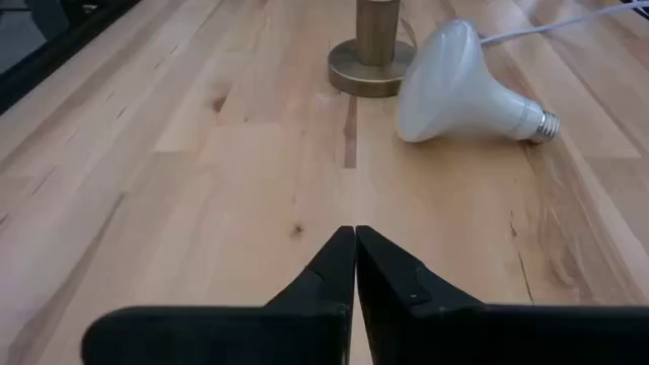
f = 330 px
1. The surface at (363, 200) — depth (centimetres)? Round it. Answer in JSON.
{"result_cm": 24}
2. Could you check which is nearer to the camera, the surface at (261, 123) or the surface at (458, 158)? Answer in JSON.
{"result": "surface at (458, 158)"}
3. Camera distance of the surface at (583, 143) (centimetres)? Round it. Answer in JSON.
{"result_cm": 27}
